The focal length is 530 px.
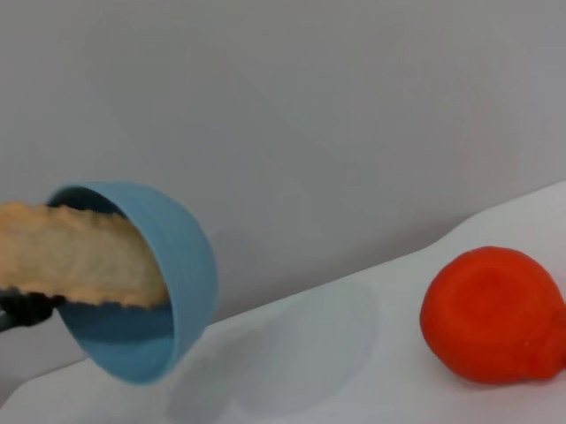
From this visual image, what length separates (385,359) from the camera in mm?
389

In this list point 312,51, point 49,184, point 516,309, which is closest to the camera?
point 516,309

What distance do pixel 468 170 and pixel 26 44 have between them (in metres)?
0.408

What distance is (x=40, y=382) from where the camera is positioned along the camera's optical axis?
0.819 m

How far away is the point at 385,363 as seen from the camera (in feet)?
1.266

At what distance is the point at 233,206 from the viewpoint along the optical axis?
0.526m

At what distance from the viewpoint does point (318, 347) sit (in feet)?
1.474

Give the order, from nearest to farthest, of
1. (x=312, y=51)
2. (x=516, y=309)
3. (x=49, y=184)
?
(x=516, y=309)
(x=312, y=51)
(x=49, y=184)

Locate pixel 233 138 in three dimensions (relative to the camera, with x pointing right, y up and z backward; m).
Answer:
(-0.051, 0.068, -0.482)

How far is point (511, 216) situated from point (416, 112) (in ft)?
0.366

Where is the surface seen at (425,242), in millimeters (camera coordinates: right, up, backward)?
(124, -26, -486)

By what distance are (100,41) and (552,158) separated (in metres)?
0.382

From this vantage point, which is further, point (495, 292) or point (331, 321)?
point (331, 321)

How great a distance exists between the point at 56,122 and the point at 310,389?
1.178 ft

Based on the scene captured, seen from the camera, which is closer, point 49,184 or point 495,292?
point 495,292

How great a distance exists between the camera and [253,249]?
0.551 m

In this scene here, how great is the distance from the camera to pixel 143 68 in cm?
46.8

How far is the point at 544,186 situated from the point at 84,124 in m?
0.416

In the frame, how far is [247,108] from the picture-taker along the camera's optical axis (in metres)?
0.462

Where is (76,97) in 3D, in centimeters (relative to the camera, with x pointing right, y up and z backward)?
(-20.0, 10.9, -50.8)

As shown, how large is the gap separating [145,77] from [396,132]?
0.731ft

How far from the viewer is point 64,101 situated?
0.516 meters
